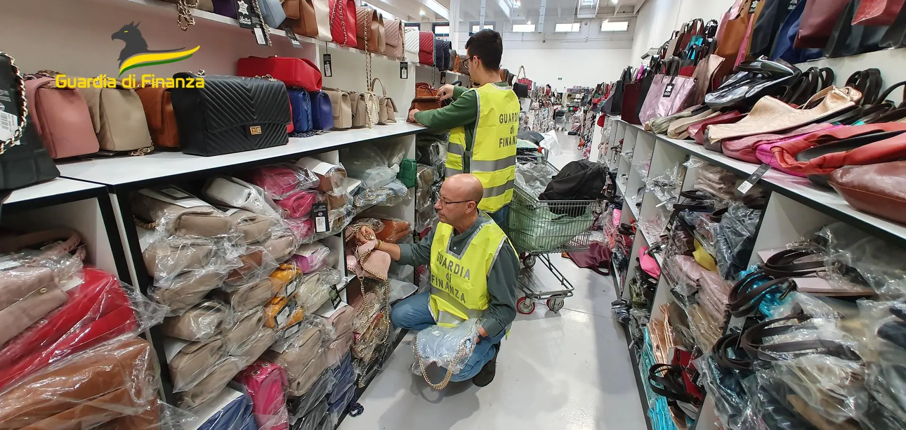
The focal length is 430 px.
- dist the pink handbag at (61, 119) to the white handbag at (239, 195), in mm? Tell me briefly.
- Around 368 millimetres.
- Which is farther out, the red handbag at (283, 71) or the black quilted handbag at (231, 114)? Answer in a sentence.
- I'd go with the red handbag.
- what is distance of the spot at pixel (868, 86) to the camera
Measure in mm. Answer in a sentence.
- It's 1123 millimetres away.
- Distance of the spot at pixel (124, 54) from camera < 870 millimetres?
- No
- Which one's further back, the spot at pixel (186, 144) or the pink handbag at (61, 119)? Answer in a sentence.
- The farther one is the spot at pixel (186, 144).
